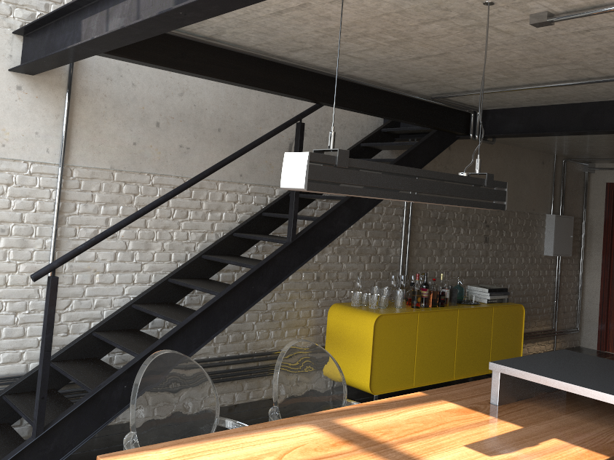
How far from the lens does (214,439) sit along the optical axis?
7.71 feet

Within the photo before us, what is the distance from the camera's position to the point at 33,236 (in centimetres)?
410

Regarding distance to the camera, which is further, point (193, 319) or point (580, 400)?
point (193, 319)

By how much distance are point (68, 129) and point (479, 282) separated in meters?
4.72

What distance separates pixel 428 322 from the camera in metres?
5.61

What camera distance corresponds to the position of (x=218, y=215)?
194 inches

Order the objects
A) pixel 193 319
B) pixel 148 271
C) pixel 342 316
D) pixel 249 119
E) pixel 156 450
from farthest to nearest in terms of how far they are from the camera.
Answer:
pixel 342 316, pixel 249 119, pixel 148 271, pixel 193 319, pixel 156 450

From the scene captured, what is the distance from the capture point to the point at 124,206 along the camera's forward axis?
14.6 ft

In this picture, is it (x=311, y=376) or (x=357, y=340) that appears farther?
(x=357, y=340)

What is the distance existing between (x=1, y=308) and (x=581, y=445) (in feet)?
10.8

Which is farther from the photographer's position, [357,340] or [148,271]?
[357,340]

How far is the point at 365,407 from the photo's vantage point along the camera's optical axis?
285 centimetres

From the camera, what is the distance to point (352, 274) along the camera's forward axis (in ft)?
19.3

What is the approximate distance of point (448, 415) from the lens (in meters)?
2.82

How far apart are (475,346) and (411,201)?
164 inches

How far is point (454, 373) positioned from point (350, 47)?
11.5 ft

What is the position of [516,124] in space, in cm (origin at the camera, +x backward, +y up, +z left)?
(-490, 81, -162)

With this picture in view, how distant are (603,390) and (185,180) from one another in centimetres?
313

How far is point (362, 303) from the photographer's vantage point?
5.58 m

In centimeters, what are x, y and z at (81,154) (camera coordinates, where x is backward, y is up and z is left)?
(-423, 49, 147)

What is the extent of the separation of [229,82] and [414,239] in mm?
3209

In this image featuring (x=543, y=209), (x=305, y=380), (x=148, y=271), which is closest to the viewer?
(x=305, y=380)

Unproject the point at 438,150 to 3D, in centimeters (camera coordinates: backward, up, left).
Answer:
(-512, 64, -106)
